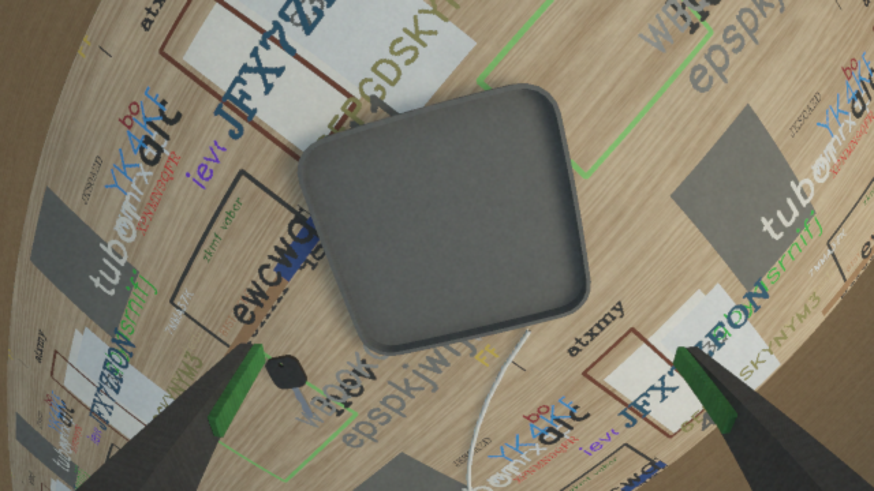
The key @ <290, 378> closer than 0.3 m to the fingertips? Yes
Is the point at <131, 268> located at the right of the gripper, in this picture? No
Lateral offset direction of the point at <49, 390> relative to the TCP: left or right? left
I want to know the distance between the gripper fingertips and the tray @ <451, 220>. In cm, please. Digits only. 12.1
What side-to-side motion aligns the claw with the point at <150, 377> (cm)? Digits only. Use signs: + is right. -21.8
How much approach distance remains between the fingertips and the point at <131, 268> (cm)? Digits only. 12.7
